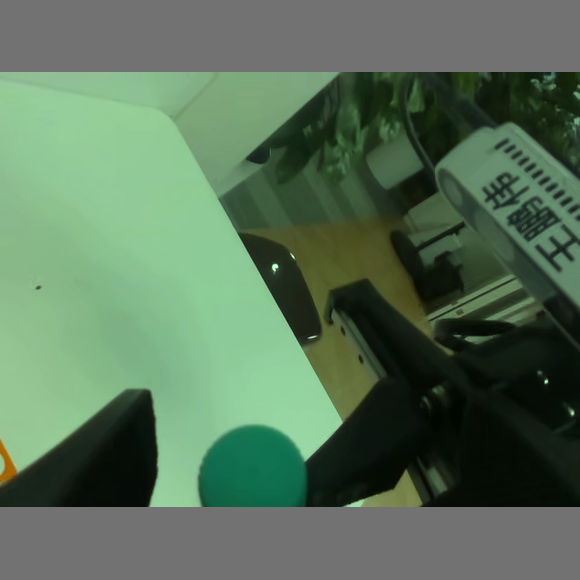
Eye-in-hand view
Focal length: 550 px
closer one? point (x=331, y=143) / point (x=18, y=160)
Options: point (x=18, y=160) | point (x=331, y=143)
point (x=18, y=160)

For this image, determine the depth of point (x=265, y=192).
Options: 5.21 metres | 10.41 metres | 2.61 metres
2.61 metres

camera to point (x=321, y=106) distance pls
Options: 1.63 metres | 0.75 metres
1.63 metres

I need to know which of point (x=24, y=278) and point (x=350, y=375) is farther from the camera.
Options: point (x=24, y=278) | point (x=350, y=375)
point (x=350, y=375)

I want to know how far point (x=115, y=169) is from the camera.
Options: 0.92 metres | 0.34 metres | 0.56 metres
0.56 metres

